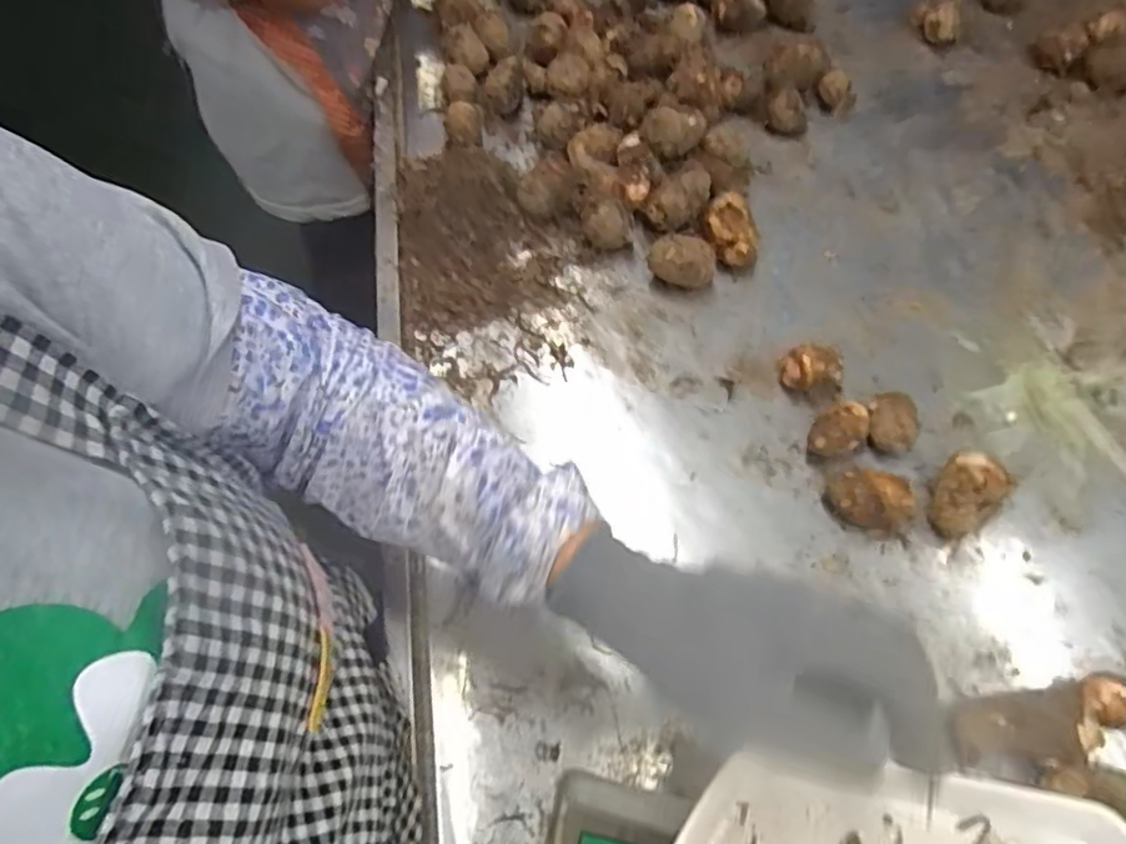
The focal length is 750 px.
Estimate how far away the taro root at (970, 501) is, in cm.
54.3
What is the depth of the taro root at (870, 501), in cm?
53.8
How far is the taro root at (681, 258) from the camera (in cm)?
64.6
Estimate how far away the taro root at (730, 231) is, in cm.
66.0
